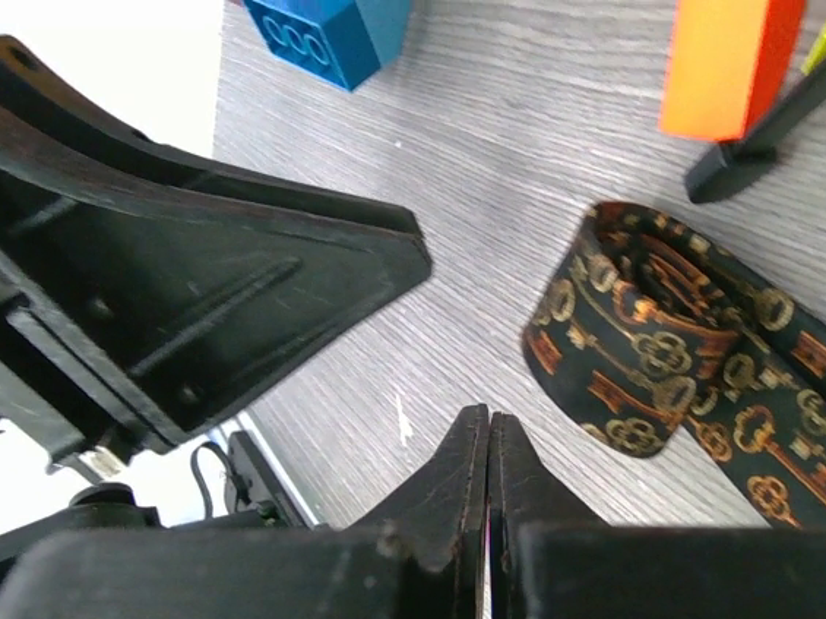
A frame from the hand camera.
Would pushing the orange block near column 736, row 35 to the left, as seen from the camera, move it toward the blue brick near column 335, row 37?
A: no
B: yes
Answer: B
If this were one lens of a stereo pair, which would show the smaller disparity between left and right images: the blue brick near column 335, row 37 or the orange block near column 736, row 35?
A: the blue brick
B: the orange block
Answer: A
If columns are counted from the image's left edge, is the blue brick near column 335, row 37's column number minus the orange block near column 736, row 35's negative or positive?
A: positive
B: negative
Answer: B
